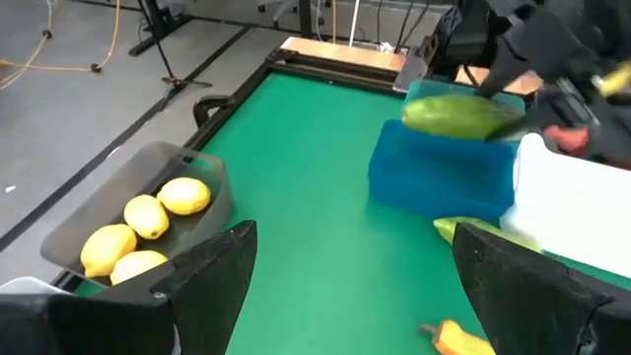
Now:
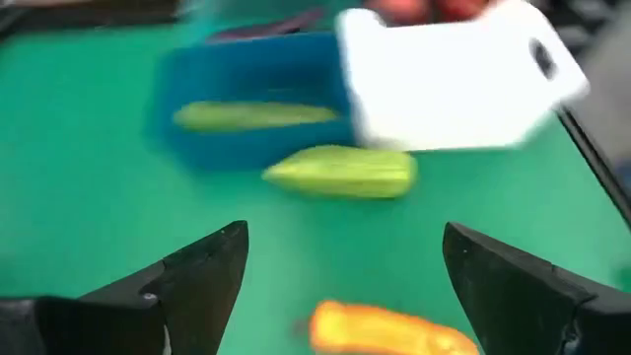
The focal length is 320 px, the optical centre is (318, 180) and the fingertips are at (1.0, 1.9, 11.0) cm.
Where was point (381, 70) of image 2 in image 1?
[539, 183]
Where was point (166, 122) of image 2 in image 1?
[371, 163]
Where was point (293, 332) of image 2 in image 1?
[417, 334]
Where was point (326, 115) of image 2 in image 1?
[483, 199]
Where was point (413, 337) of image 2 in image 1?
out of view
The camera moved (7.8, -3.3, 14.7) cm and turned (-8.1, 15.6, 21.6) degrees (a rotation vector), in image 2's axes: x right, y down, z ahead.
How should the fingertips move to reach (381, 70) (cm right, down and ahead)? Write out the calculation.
Match in image 1: (539, 183)
Lens distortion: small, but there's too little parallax to triangulate reliably
Estimated depth ≈ 31.2 cm
Right of the camera = (x - centre x) · depth / focal length = (381 - 318) · 31.2 / 320 = 6.1 cm
Down from the camera = (y - centre y) · depth / focal length = (70 - 180) · 31.2 / 320 = -10.7 cm
Offset = (right, down, depth) - fingertips = (6.1, -10.7, 31.2) - (1.0, 1.9, 11.0) = (5.1, -12.6, 20.2) cm
Between the fingers? no
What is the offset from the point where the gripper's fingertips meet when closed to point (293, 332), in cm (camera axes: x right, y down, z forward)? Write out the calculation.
Match in image 1: (417, 334)
Lens distortion: small
With the camera's turn undone = (417, 334) rotated by (8.1, -15.6, -21.6) degrees = (362, 249)
Shift in y = 249 - 332 = -83 px
Pixels from centre = 249 - 180 = 69 px
Depth = (focal length · move down - pixels from centre · move ahead) / shift = (320 · (-3.3) - 69 · 14.7) / (-83) = (-1056 - 1014.3) / (-83) = -2070.3 / (-83) = 24.9 cm
Right of the camera = (x - centre x) · depth / focal length = (293 - 318) · 24.9 / 320 = -1.9 cm
Down from the camera = (y - centre y) · depth / focal length = (332 - 180) · 24.9 / 320 = 11.8 cm
Offset = (right, down, depth) - fingertips = (-1.9, 11.8, 24.9) - (1.0, 1.9, 11.0) = (-2.9, 9.9, 13.9) cm
Between the fingers? no
